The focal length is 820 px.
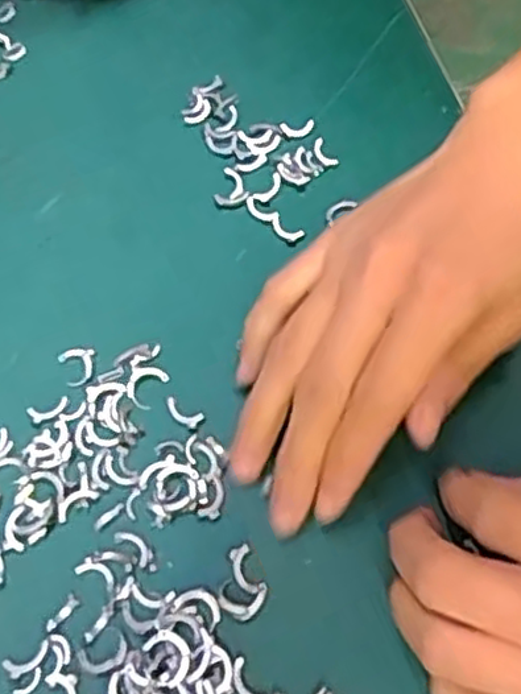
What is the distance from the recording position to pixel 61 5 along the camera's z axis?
15.16 inches

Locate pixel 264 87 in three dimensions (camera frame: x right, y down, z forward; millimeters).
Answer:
(2, -113, 347)

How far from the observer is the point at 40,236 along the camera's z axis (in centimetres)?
32.7

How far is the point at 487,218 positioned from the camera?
244 millimetres

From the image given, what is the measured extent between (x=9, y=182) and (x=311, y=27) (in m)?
0.152

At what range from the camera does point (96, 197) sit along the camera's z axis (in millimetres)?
332

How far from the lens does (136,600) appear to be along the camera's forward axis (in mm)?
259

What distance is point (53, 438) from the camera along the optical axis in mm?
283

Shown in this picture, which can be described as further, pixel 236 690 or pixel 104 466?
pixel 104 466

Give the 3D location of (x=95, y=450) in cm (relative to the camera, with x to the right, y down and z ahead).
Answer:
(-5.4, 3.4, 28.2)

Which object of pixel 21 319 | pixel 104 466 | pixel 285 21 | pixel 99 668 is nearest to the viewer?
pixel 99 668

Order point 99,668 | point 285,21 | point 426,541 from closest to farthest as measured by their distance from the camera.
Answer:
point 426,541, point 99,668, point 285,21

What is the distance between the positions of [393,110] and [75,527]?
0.207 meters

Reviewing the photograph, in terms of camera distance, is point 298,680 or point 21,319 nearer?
point 298,680

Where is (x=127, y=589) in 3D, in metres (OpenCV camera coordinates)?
(-0.040, 0.073, 0.261)

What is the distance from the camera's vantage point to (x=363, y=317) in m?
0.248

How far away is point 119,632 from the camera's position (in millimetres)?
255

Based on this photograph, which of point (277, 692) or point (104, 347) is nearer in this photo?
point (277, 692)

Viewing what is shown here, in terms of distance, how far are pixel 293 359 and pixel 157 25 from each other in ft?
0.662

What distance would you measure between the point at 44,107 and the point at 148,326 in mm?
125

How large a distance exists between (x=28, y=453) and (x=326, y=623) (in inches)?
4.37

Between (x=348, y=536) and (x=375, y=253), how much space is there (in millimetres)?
89

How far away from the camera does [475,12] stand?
1391 millimetres
